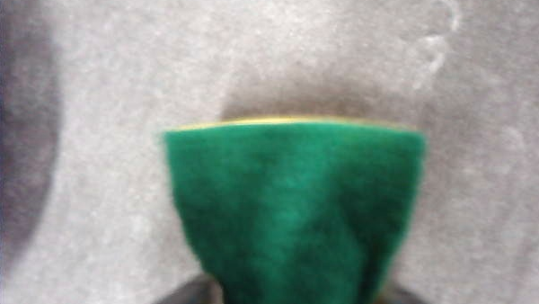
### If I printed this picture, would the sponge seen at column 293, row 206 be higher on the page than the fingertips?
Yes.

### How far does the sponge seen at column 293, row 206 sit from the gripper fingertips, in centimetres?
4.1 centimetres.

